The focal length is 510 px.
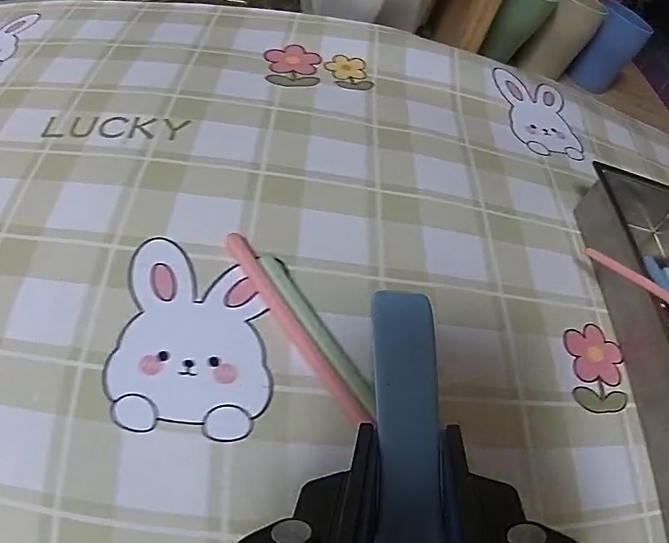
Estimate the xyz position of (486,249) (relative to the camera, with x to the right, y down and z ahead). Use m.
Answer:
(0.084, -0.013, 0.272)

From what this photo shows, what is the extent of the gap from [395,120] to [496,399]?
19.7 centimetres

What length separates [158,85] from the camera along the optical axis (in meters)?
0.30

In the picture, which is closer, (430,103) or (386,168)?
(386,168)

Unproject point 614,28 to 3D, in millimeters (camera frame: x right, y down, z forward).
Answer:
(283, -266, 430)

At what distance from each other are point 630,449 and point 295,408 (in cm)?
17.0

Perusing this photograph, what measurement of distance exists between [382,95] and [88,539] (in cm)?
31.6

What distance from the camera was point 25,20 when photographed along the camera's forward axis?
33.2 cm

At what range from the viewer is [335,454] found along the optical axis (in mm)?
189

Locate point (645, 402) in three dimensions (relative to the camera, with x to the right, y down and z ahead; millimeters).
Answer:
(162, 68, 222)

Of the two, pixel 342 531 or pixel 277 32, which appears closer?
pixel 342 531

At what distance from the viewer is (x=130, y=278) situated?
0.22 metres

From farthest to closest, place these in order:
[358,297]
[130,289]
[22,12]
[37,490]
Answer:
1. [22,12]
2. [358,297]
3. [130,289]
4. [37,490]

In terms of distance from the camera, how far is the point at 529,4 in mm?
379

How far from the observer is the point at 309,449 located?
0.19 meters

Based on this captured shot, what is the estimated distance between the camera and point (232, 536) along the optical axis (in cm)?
16.2

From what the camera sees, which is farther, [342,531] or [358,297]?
[358,297]

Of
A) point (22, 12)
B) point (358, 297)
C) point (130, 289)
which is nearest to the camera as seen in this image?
point (130, 289)

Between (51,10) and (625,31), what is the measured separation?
0.56 m

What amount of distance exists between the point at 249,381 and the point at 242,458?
0.03m

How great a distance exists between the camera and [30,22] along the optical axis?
33.1 centimetres

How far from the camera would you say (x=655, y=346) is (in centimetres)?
21.9

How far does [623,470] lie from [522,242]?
0.470 ft
